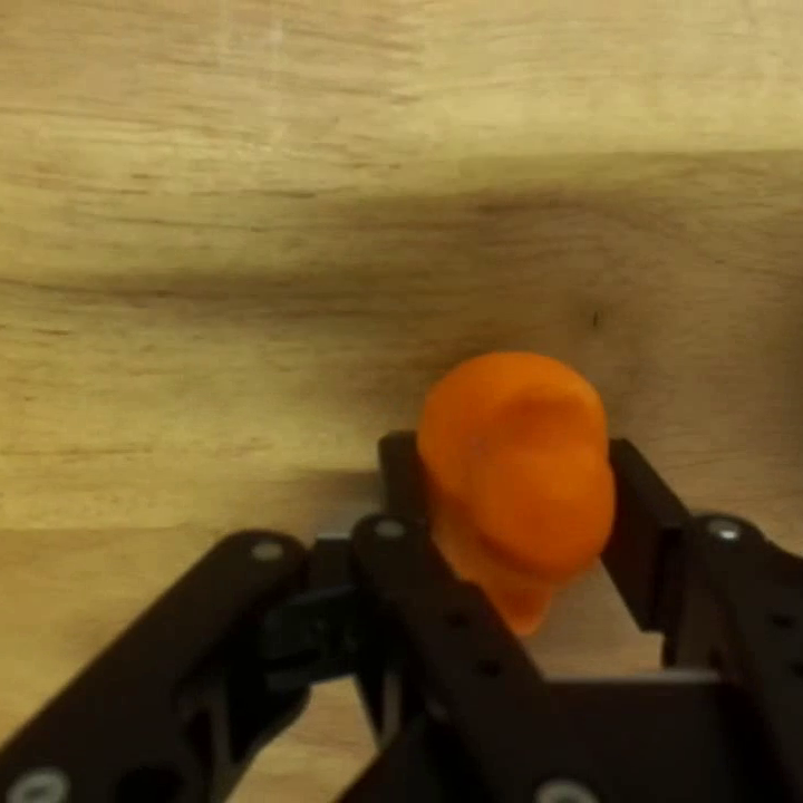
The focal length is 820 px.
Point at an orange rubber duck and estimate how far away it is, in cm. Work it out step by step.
Pixel: (514, 414)
Edge pixels: (498, 353), (543, 619)
Apparent size = √((543 − 498)² + (619 − 353)²) = 270 px
Actual size ≈ 5.0 cm
Distance = focal length × actual size ÷ apparent size = 820 × 5.0 ÷ 270 = 15.2 cm
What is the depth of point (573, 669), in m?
0.19
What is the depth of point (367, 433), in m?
0.17
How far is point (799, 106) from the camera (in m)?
0.15
